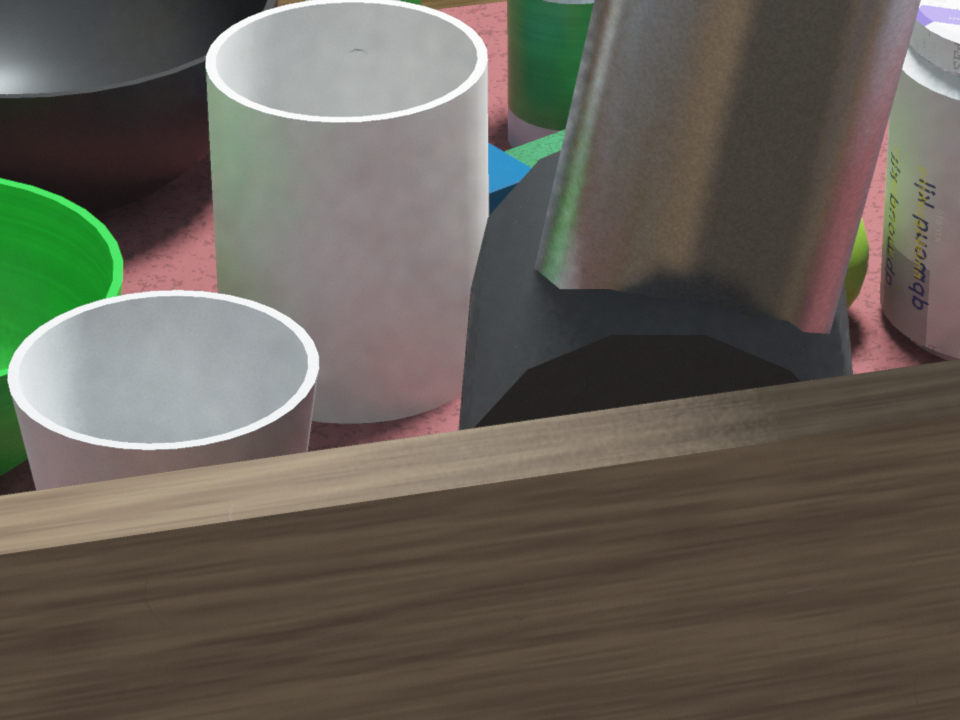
Operator: Which is farther from the spot the photo was taken from, the surface at column 879, row 72 or the surface at column 325, row 63?
Robot: the surface at column 325, row 63
Operator: Between the surface at column 170, row 371 and the surface at column 609, row 338, what's closest to the camera?
Robot: the surface at column 609, row 338
Operator: How far is the surface at column 325, row 63 from the mug at column 354, row 191?
Robot: ~88 mm
Operator: Looking at this photo, what's the depth of the mug at column 354, row 191?
Robot: ~1183 mm
Operator: Give the depth of the surface at column 41, row 478 relative to the camera.
Robot: ~1072 mm
Operator: Has the surface at column 525, row 286 got more than 2000 mm of space between it and the camera?
Robot: no
